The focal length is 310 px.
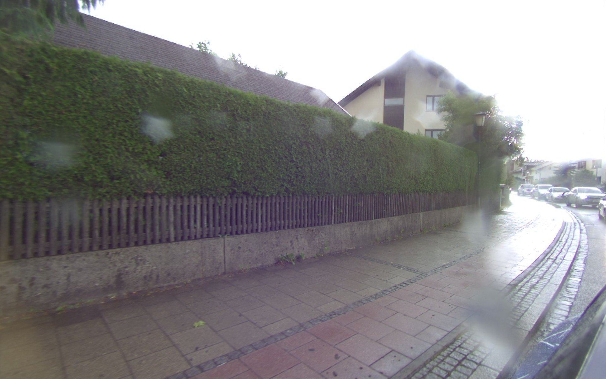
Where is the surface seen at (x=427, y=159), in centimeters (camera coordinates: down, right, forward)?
(-72, 365, 888)

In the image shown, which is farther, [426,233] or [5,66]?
[426,233]

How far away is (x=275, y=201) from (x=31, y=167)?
10.1 feet

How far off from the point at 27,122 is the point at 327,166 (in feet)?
13.7

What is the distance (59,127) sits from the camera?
3149 millimetres

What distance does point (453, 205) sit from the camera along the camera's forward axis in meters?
10.8

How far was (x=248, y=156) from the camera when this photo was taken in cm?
456

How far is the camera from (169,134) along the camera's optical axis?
3830 millimetres

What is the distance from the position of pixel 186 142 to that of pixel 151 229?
1.13 metres

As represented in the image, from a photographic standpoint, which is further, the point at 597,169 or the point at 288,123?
the point at 597,169

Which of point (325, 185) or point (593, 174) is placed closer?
point (325, 185)

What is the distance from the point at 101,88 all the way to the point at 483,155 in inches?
552

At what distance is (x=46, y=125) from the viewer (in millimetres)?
3090

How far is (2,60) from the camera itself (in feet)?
9.45

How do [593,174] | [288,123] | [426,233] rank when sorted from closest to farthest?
[288,123], [426,233], [593,174]

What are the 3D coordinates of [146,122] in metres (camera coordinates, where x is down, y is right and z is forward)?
(-0.72, -1.78, 3.67)

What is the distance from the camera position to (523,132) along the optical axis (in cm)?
1415

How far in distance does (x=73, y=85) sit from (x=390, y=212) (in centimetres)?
645

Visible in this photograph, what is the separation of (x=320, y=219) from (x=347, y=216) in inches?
30.2

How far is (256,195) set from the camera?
15.7 ft

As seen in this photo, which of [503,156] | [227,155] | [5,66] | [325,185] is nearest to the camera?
[5,66]

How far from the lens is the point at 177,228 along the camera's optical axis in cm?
400

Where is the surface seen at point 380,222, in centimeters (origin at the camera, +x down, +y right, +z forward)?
(81, 186, 713)
